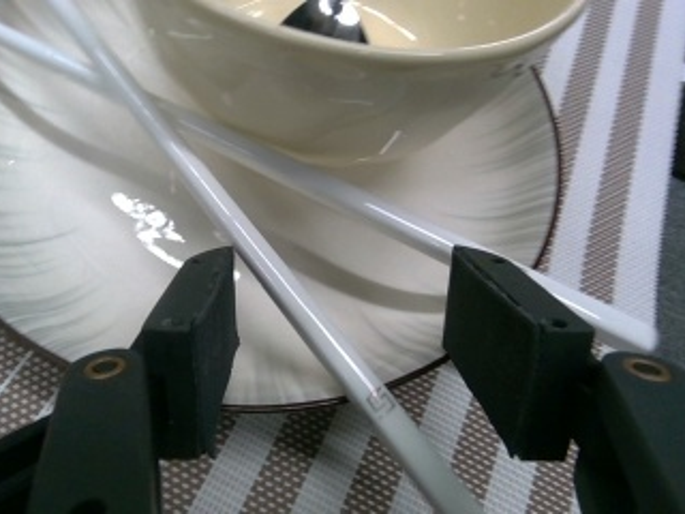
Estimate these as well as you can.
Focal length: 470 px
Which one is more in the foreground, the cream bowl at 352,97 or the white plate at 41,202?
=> cream bowl
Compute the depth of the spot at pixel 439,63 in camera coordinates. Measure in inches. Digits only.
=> 3.4
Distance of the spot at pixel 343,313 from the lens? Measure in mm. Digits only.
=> 131
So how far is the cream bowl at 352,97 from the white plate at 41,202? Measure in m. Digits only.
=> 0.094
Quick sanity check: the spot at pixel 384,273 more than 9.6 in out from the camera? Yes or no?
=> No.
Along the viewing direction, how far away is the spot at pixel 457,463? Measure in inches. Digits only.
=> 5.1
